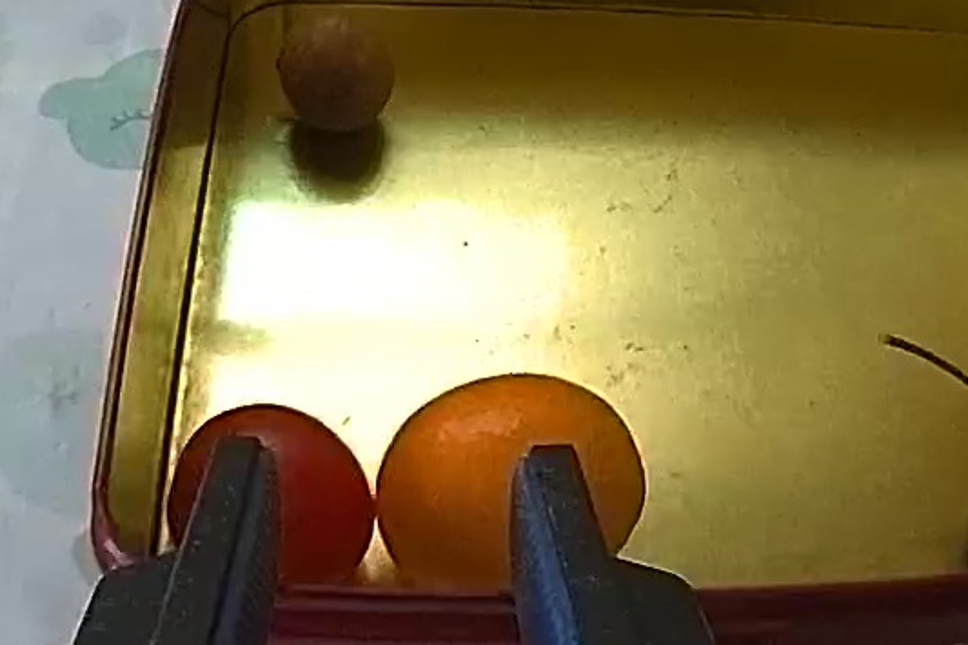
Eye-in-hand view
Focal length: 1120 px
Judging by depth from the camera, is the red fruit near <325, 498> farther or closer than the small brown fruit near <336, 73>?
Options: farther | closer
closer
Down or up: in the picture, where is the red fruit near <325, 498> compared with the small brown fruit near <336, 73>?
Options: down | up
down
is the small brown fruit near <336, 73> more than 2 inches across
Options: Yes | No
No
